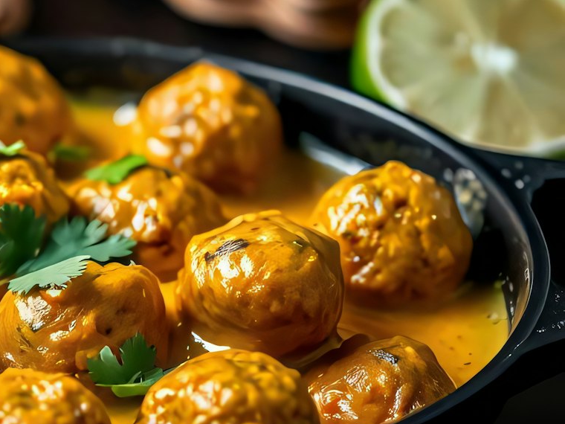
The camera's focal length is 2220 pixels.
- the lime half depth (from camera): 23.4 inches
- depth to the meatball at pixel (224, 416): 16.6 inches
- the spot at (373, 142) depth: 21.1 inches
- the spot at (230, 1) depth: 27.6 inches
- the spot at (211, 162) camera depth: 20.7 inches
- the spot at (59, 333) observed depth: 18.0 inches
